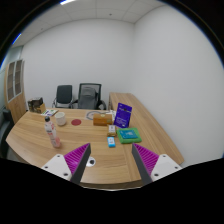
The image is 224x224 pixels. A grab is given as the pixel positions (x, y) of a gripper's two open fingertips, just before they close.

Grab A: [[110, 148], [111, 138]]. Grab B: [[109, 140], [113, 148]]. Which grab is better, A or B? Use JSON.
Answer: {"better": "A", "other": "finger_hits_object"}

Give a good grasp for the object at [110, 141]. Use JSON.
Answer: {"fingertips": [[105, 139], [117, 145]]}

